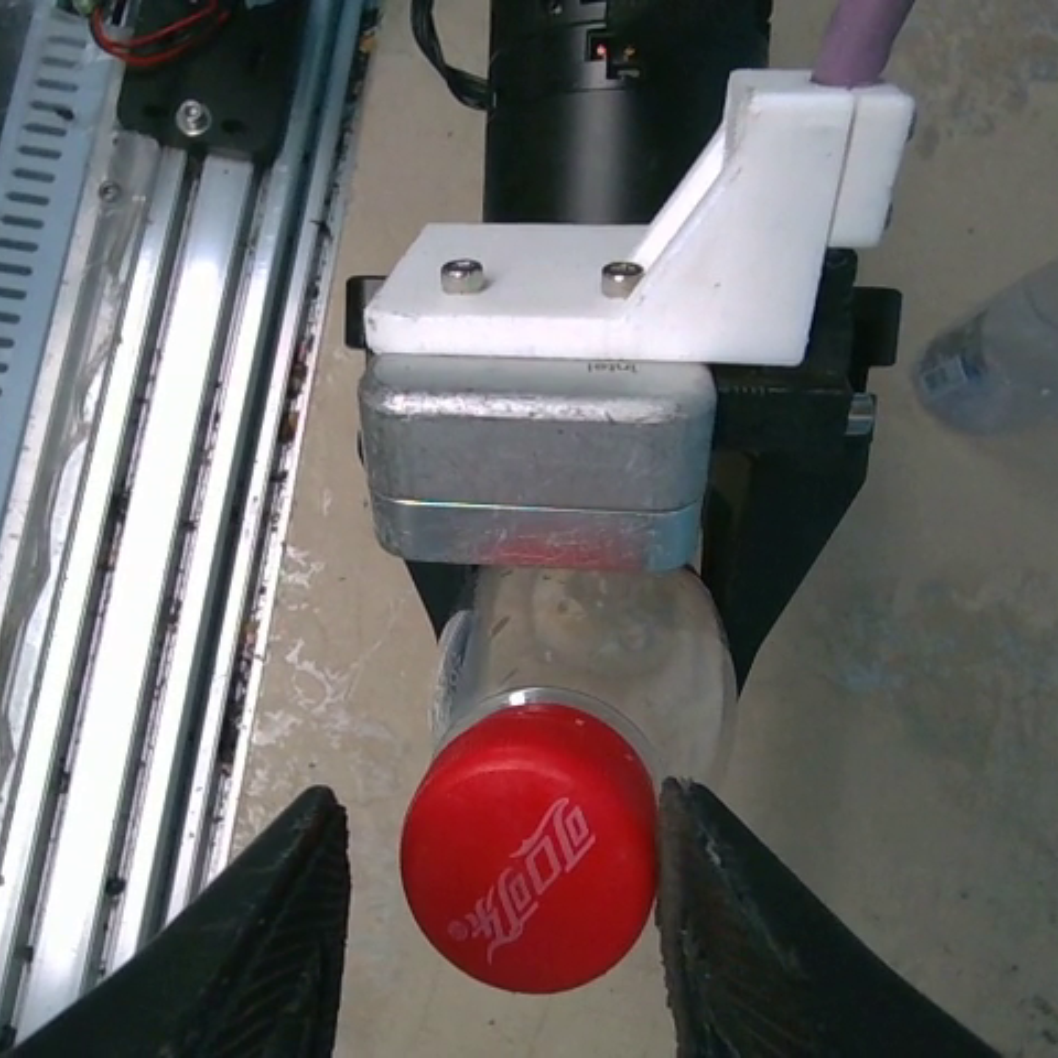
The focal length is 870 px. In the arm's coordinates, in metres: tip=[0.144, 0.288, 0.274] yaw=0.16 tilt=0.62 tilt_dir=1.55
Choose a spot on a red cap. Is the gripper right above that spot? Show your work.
Red cap: at (532, 847)
Spot straight below the gripper: (496, 818)
Error right in the image ≈ 0.005 m
Error up in the image ≈ -0.003 m
Image right, in the arm's axes = (cos(yaw), sin(yaw)) = (cos(0.16), sin(0.16)) = (0.987, 0.159)
Image up, in the arm's axes = (-sin(yaw), cos(yaw)) = (-0.159, 0.987)
Move = error right * image right + error up * image up = 0.005 * (0.987, 0.159) + (-0.003) * (-0.159, 0.987) = (0.005, -0.002) m
Target = tip + move = (0.144, 0.288) + (0.005, -0.002) = (0.149, 0.286) m
Distance to move = sqrt(0.005^2 + (-0.002)^2) = 0.005 m
Lined up (within 0.02 m)? 0.005 < 0.02, so yes
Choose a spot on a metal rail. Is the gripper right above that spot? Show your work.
Metal rail: at (111, 441)
Spot straight below the gripper: (496, 818)
Error right in the image ≈ -0.129 m
Error up in the image ≈ 0.102 m
Image right, in the arm's axes = (cos(yaw), sin(yaw)) = (cos(0.16), sin(0.16)) = (0.987, 0.159)
Image up, in the arm's axes = (-sin(yaw), cos(yaw)) = (-0.159, 0.987)
Move = error right * image right + error up * image up = -0.129 * (0.987, 0.159) + 0.102 * (-0.159, 0.987) = (-0.144, 0.080) m
Target = tip + move = (0.144, 0.288) + (-0.144, 0.080) = (0.000, 0.368) m
Distance to move = sqrt((-0.144)^2 + 0.080^2) = 0.165 m
Lined up (within 0.02 m)? 0.165 >= 0.02, so no
